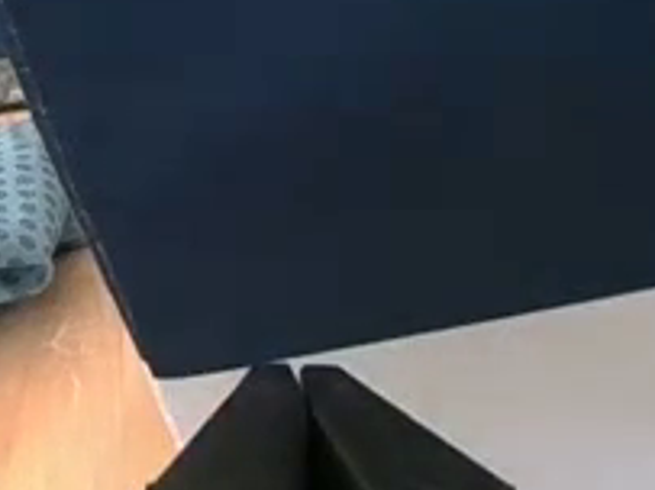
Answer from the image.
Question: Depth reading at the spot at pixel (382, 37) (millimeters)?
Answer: 122 mm

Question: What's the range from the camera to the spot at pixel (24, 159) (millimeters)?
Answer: 569 mm

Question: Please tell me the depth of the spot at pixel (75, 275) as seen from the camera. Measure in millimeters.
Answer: 551 mm

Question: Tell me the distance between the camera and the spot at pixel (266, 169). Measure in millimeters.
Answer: 128 mm

